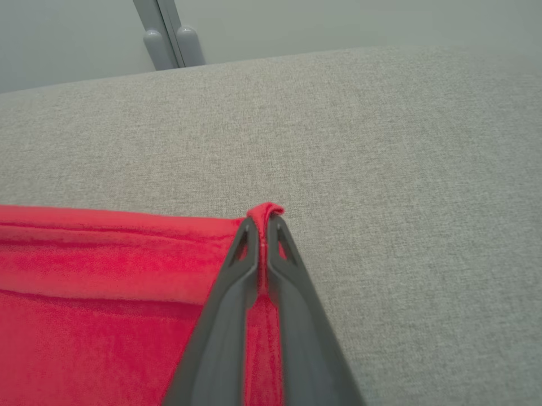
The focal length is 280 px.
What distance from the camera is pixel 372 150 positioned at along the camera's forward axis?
0.198 metres

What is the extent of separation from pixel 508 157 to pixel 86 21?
66.4 centimetres

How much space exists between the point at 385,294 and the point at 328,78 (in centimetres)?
18.4

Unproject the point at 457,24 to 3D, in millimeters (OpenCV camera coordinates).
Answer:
(363, -349, 549)

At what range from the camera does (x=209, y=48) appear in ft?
1.833

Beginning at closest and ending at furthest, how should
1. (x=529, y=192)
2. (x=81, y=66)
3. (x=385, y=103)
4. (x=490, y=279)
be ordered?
(x=490, y=279), (x=529, y=192), (x=385, y=103), (x=81, y=66)

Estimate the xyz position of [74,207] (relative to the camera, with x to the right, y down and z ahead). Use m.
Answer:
(-0.127, 0.003, 0.171)

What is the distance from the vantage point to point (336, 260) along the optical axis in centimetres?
15.7

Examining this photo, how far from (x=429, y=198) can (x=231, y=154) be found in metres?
0.131

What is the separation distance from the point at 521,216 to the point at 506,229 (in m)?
0.017

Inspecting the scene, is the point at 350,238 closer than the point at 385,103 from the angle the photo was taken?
Yes

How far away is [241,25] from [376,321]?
56.4 centimetres

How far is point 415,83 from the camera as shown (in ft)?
0.795

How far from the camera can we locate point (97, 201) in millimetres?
173

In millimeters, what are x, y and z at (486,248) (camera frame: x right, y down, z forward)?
(123, 26, 164)

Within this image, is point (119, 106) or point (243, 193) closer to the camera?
point (243, 193)

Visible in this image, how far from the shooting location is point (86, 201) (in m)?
0.173

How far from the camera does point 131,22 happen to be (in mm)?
500

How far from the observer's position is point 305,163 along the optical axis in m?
0.191

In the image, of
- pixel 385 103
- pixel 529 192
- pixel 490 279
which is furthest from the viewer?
pixel 385 103

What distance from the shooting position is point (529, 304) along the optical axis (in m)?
0.150

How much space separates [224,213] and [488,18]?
687 millimetres

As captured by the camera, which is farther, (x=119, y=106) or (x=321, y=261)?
(x=119, y=106)
